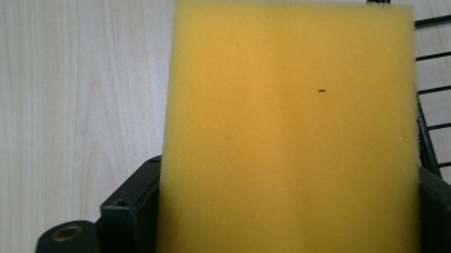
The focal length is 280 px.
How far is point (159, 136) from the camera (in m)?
0.173
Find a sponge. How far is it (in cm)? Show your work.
Position in the image: (289, 214)
Edge pixels: (164, 150), (416, 150)
Apparent size = 416 - 164 = 252 px
Actual size ≈ 6.5 cm
Depth = focal length * actual size / apparent size = 280 * 6.5 / 252 = 7.2 cm
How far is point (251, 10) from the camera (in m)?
0.072
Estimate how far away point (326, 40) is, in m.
0.072
